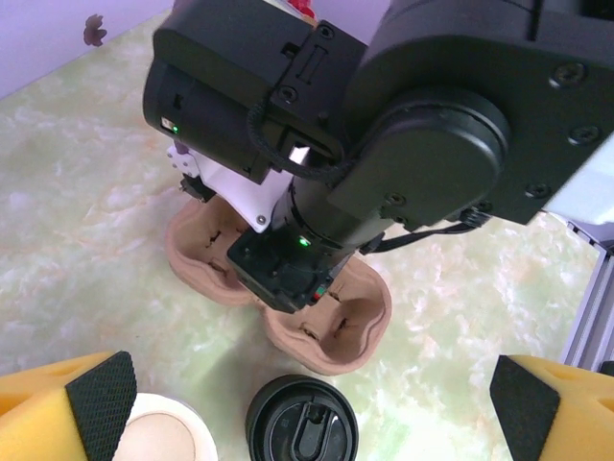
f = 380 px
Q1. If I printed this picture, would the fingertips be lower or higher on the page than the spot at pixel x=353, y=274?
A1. In the picture, the fingertips appear lower than the spot at pixel x=353, y=274.

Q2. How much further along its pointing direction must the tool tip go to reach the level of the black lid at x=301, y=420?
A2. Around 11.3 cm forward.

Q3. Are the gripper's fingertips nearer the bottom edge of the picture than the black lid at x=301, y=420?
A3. No.

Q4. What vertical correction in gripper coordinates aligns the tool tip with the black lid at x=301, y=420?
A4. Go 19.7 cm down.

